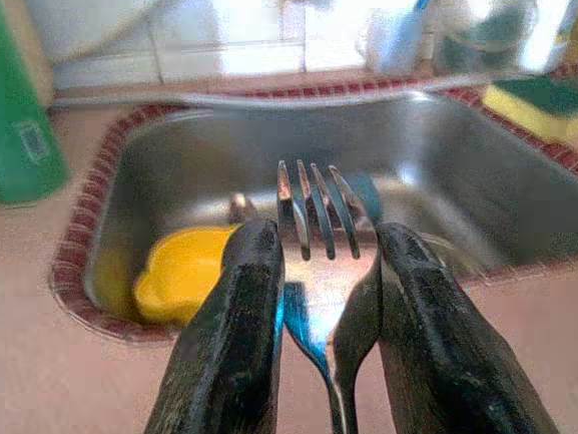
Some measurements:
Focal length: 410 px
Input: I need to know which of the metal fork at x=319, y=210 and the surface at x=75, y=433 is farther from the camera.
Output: the surface at x=75, y=433
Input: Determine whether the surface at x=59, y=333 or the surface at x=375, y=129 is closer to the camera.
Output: the surface at x=59, y=333
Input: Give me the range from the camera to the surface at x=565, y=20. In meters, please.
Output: 0.48 m
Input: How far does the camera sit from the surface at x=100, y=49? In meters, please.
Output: 0.47 m
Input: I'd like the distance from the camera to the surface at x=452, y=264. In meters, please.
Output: 0.45 m
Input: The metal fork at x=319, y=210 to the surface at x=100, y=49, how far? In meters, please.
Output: 0.47 m
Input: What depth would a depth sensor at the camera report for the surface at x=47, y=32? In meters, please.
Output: 0.45 m
